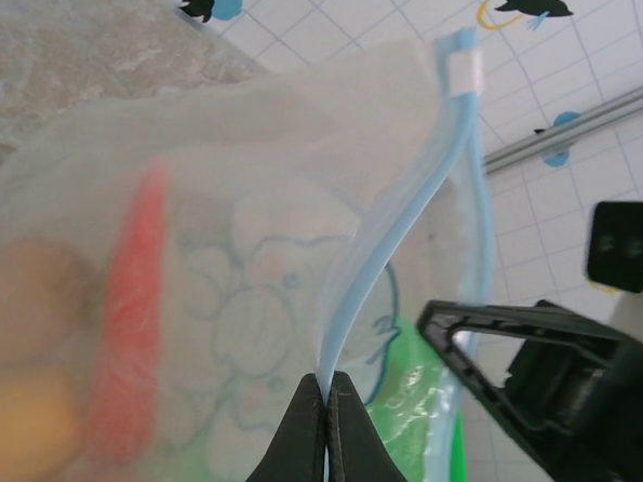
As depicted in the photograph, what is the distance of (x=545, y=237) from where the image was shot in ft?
2.681

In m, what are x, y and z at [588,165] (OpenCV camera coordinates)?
(0.508, -0.143, 0.803)

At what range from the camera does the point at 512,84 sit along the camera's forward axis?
2.408ft

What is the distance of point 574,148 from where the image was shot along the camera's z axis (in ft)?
2.717

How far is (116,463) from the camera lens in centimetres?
30.9

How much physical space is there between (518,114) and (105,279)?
0.762 m

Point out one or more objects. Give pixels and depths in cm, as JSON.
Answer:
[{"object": "red chili", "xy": [126, 323], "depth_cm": 35.7}]

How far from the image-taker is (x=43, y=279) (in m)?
0.332

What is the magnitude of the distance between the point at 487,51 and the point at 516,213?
34.3cm

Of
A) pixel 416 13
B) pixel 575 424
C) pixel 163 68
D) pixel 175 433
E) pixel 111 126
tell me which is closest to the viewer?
pixel 575 424

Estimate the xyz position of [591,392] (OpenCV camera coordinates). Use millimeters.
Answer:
(110, 62, 170)

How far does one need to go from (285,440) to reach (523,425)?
0.499ft

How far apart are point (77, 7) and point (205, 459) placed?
0.451 meters

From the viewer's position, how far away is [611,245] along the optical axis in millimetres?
200

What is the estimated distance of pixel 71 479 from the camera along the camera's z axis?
0.941ft

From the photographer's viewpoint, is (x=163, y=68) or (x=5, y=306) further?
(x=163, y=68)

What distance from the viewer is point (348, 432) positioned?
0.218 ft

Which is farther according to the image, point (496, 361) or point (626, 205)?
point (496, 361)
